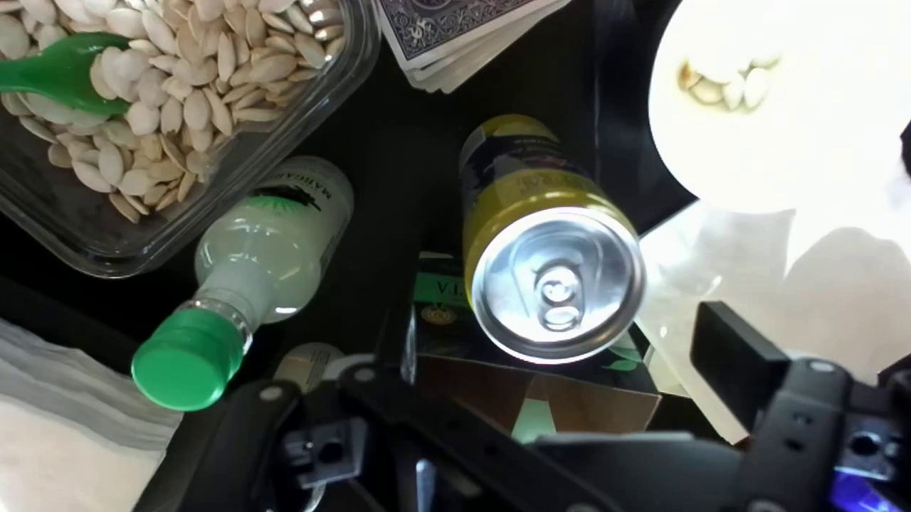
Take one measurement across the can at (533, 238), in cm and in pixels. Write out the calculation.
Physical size: about 5.4 cm
Opposite edges: (462, 243), (635, 233)
Size in pixels = sqrt((635 - 462)^2 + (243 - 233)^2) = 173 px
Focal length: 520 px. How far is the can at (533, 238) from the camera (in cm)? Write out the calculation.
Depth = focal length * physical size / size in pixels = 520 * 5.4 / 173 = 16.2 cm
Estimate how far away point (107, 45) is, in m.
0.224
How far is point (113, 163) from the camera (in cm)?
24.7
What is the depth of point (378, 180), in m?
0.295
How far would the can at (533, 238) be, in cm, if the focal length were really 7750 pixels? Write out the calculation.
Depth = focal length * physical size / size in pixels = 7750 * 5.4 / 173 = 241.9 cm
